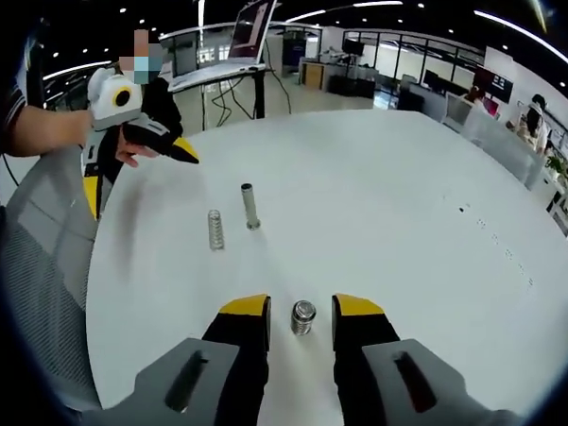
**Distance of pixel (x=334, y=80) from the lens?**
~158.5 inches

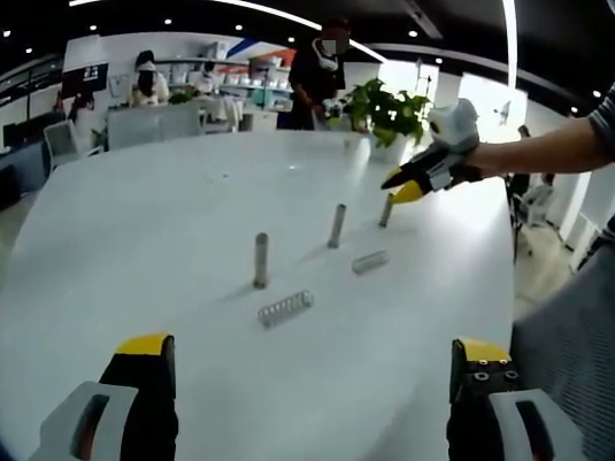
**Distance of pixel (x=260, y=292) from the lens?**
~9.3 inches

